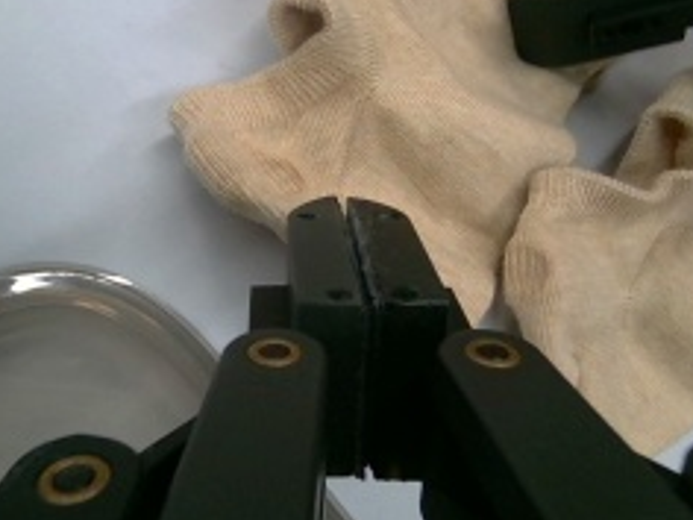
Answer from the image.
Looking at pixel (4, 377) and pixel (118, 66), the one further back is pixel (118, 66).
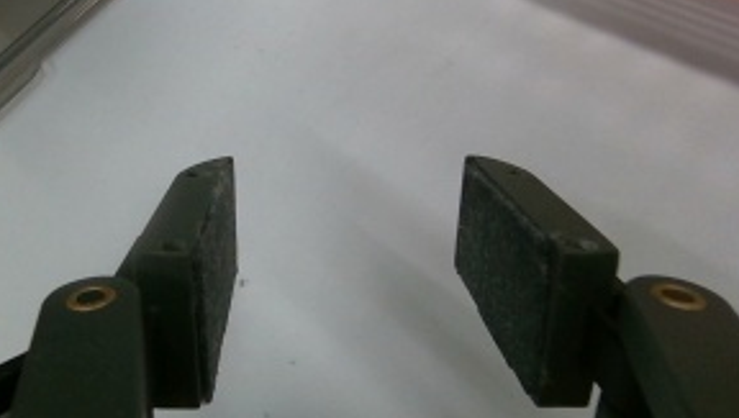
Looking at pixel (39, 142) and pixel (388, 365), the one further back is pixel (39, 142).
